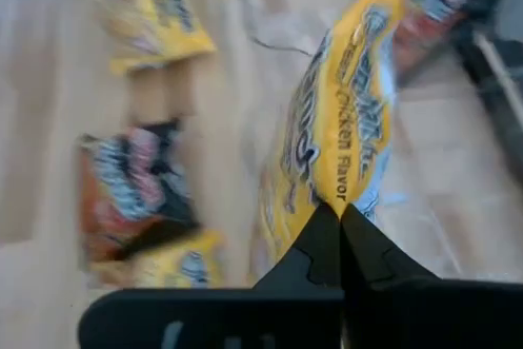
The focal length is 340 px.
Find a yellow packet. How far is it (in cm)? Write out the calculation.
Position in the image: (149, 20)
Edge pixels: (108, 32), (191, 10)
Apparent size = sqrt((191 - 108)^2 + (32 - 10)^2) = 86 px
True size ≈ 10.2 cm
Depth = focal length * true size / apparent size = 340 * 10.2 / 86 = 40.3 cm
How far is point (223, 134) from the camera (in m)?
0.381
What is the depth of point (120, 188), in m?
0.298
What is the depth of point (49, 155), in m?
0.374
